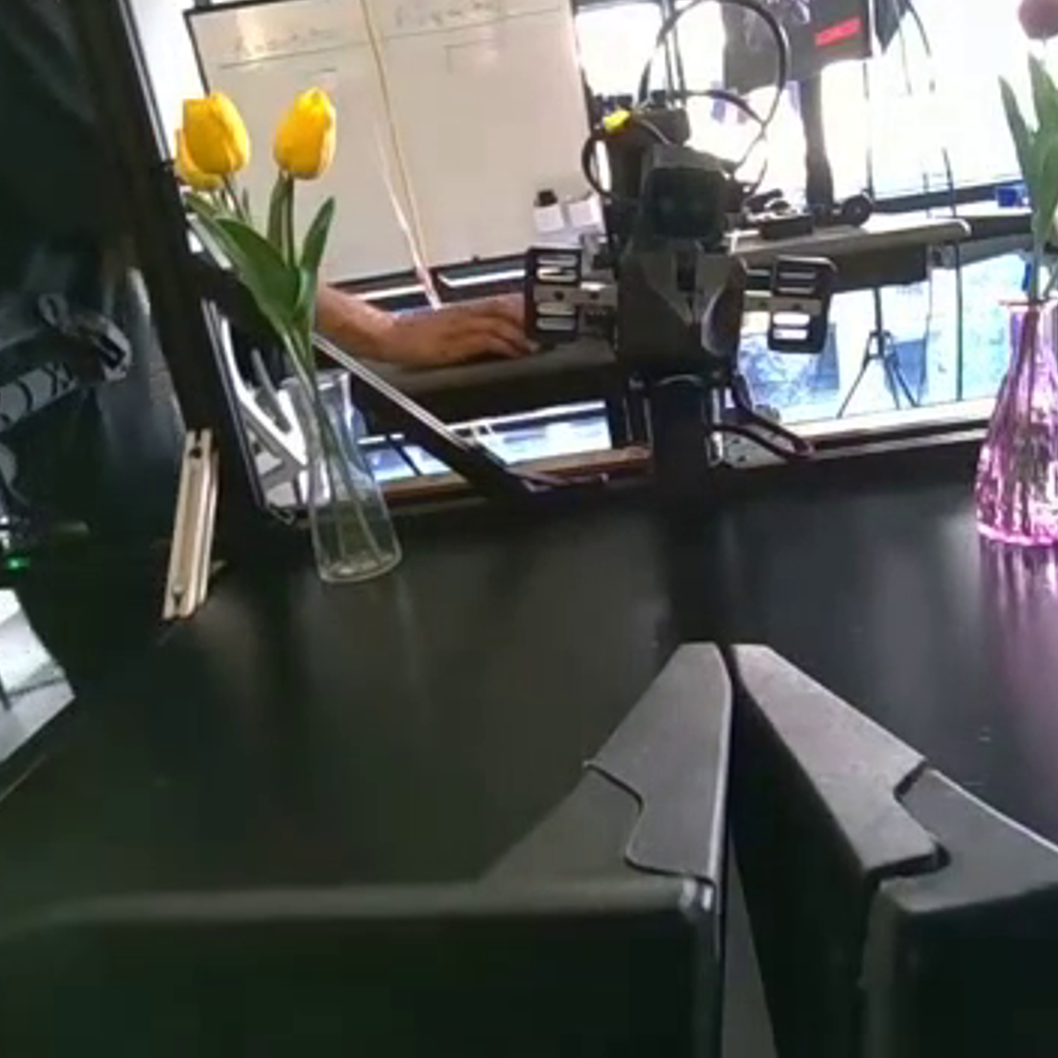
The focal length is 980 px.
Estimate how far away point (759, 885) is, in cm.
8.8
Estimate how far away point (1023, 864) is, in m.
0.061
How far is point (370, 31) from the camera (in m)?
3.079
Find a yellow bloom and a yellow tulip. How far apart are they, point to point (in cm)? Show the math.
Yellow bloom: pixel (307, 133), depth ~ 54.1 cm
Yellow tulip: pixel (199, 178), depth ~ 58.5 cm
Difference across the image ~ 8.2 cm
Depth difference = 58.5 - 54.1 = 4.4 cm
Distance = sqrt(difference across the image**2 + depth difference**2) = sqrt(8.2**2 + 4.4**2) = 9.3 cm
